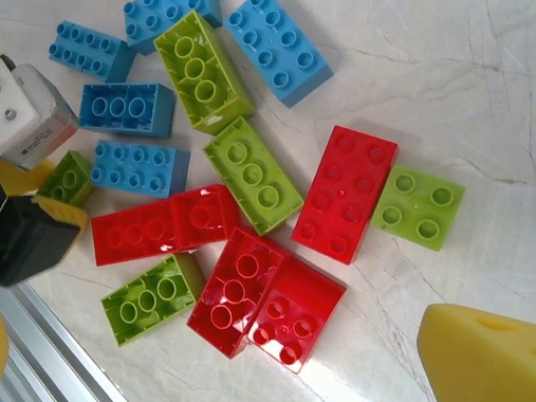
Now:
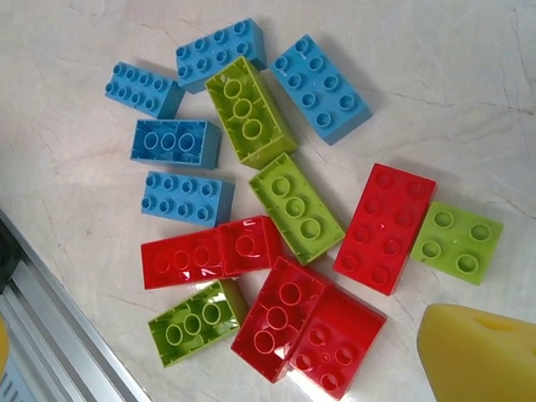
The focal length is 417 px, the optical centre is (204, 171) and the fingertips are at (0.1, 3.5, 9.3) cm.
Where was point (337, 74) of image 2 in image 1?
[295, 29]
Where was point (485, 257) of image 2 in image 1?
[446, 222]
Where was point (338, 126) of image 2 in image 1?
[296, 86]
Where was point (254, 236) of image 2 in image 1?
[209, 206]
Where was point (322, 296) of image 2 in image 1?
[281, 267]
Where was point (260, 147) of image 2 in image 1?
[214, 110]
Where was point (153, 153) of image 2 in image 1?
[102, 120]
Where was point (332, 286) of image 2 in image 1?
[291, 256]
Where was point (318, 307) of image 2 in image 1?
[276, 279]
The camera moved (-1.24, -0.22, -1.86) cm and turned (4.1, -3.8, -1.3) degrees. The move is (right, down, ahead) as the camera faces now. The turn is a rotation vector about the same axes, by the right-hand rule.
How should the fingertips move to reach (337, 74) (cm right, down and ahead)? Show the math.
Match in image 1: (295, 29)
Lens distortion: small
With the camera's turn undone = (295, 29) rotated by (-4.1, 3.8, 1.3) degrees = (325, 62)
Disparity in x = 325 - 337 = -12 px
Pixels from centre = 325 - 204 = 121 px
Depth = (focal length * move right - pixels from centre * move ahead) / disparity = (417 * (-1.24) - 121 * (-1.86)) / (-12) = (-517.08 - (-225.06)) / (-12) = -292.02 / (-12) = 24.3 cm
Right of the camera = (x - centre x) * depth / focal length = (337 - 204) * 24.3 / 417 = 7.8 cm
Down from the camera = (y - centre y) * depth / focal length = (74 - 171) * 24.3 / 417 = -5.7 cm
From the fingertips = (right, down, depth) - fingertips = (7.8, -5.7, 24.3) - (0.1, 3.5, 9.3) = (7.7, -9.2, 15.0) cm
Between the fingers? no
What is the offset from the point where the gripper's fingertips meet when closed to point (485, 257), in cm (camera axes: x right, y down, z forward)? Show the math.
Match in image 1: (446, 222)
Lens distortion: small
With the camera's turn undone = (446, 222) rotated by (-4.1, 3.8, 1.3) degrees = (486, 262)
Disparity in y = 262 - 257 = 5 px, too small to triangulate
Depth: about 19.2 cm
Right of the camera: about 13.1 cm
Down from the camera: about 4.0 cm
From the fingertips = (right, down, depth) - fingertips = (13.1, 4.0, 19.2) - (0.1, 3.5, 9.3) = (13.0, 0.5, 9.9) cm
Between the fingers? no
